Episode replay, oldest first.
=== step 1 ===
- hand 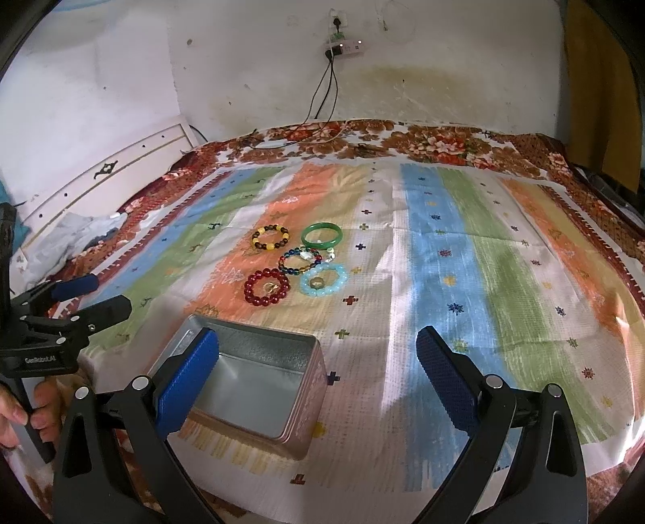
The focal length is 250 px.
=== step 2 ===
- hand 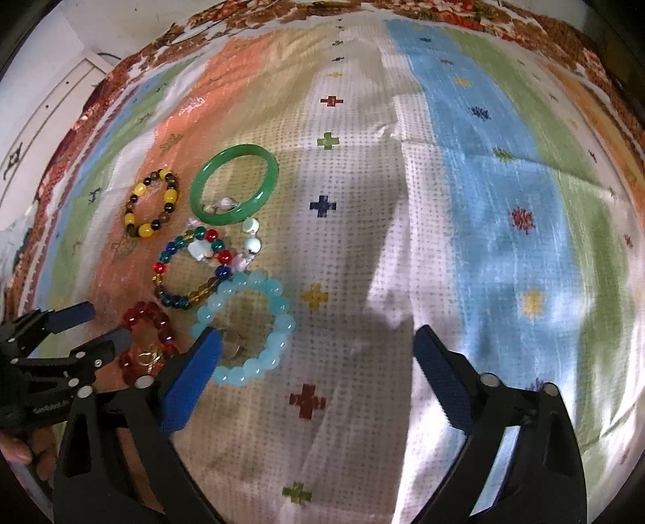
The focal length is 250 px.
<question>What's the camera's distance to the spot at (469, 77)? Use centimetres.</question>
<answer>18.8</answer>
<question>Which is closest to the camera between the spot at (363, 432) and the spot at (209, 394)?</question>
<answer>spot at (363, 432)</answer>
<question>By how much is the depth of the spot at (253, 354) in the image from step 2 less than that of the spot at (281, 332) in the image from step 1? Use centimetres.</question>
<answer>7.0</answer>
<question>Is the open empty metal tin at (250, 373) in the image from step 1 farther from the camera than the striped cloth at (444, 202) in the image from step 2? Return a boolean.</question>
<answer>true</answer>
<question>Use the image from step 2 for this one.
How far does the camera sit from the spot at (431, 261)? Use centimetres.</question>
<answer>13.1</answer>
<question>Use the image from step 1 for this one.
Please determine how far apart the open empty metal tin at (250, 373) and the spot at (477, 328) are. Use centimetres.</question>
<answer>27.1</answer>
